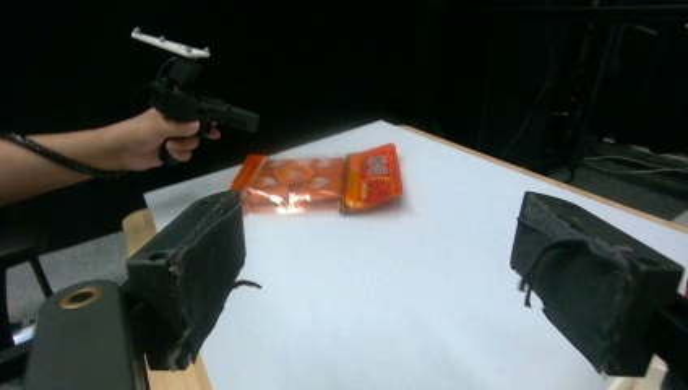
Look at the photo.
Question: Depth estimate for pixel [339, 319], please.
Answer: approx. 13.1 inches

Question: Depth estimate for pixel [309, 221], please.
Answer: approx. 18.8 inches

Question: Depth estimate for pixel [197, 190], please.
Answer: approx. 22.7 inches

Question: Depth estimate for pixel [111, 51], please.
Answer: approx. 40.3 inches

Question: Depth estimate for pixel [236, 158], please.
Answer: approx. 51.6 inches

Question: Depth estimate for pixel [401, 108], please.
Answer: approx. 67.3 inches

